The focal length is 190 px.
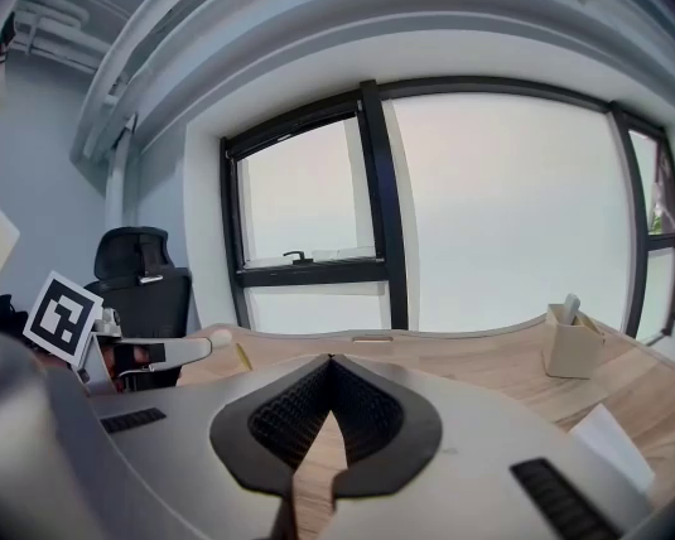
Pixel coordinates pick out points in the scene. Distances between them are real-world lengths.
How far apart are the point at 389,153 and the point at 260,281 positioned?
884mm

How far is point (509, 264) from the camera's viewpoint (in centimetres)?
69.7

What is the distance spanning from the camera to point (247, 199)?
100.5 cm

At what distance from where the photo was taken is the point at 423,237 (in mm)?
795

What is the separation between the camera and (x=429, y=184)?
751 millimetres

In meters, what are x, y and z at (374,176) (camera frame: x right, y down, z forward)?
(0.155, -0.395, 0.742)

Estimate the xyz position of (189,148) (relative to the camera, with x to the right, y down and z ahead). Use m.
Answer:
(-0.761, -0.612, 0.723)

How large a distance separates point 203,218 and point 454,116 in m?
1.33

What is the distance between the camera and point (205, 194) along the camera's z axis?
2.753 ft

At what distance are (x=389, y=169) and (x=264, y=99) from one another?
0.70 meters

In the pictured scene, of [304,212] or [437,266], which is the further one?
[304,212]

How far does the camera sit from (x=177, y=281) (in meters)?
0.66

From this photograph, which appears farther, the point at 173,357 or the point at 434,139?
the point at 434,139

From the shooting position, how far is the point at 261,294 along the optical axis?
1.04 m

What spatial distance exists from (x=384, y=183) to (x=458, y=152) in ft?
1.33

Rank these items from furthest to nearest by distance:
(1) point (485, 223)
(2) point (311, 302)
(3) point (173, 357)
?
1. (2) point (311, 302)
2. (1) point (485, 223)
3. (3) point (173, 357)

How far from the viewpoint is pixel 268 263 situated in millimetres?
1019

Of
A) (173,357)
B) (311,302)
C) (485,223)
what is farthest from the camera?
(311,302)

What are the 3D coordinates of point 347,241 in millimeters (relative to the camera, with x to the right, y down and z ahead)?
(47, -133, 885)

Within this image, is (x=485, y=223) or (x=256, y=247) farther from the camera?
(x=256, y=247)

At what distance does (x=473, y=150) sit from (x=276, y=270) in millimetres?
1116

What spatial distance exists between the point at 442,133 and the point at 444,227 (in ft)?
1.48

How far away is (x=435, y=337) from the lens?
47.0cm
